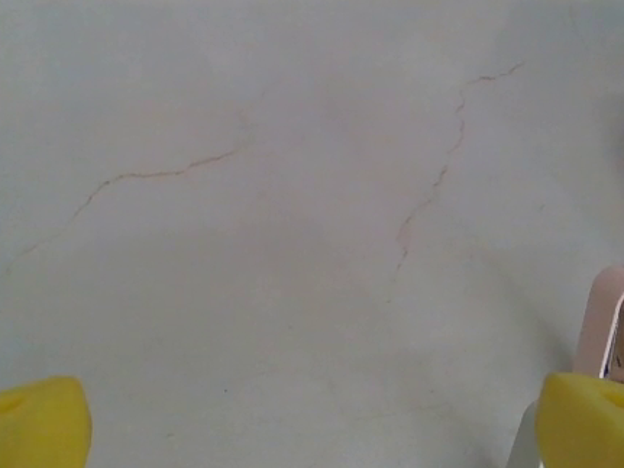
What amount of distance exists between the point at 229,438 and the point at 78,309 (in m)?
0.087

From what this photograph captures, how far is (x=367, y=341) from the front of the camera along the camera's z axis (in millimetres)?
270

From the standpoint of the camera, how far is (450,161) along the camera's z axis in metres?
0.340

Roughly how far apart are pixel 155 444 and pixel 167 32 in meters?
0.246

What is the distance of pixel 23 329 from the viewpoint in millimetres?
244

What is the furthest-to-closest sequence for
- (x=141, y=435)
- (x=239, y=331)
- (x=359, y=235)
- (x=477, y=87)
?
(x=477, y=87) > (x=359, y=235) > (x=239, y=331) > (x=141, y=435)

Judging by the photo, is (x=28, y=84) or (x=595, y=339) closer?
(x=595, y=339)

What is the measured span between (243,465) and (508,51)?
0.332m

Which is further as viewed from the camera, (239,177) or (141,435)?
(239,177)

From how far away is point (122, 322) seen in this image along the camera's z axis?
0.831 feet

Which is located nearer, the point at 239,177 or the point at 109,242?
the point at 109,242

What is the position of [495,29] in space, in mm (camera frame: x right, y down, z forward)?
(138, -153, 418)

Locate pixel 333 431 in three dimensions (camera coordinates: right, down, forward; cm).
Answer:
(0.9, 8.3, 24.7)

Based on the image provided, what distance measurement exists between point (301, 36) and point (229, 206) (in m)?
0.146

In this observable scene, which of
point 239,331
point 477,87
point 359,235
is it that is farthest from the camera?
point 477,87

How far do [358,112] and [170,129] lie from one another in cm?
11.4

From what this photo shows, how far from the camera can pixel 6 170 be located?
0.281 meters

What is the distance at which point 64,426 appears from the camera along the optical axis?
0.089 metres

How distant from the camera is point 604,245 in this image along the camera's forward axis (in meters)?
0.327

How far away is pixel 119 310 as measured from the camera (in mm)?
256

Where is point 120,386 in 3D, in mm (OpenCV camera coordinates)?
(-79, 63, 240)

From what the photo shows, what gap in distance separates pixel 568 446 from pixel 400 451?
17.1cm

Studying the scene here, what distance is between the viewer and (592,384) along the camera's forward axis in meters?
0.086
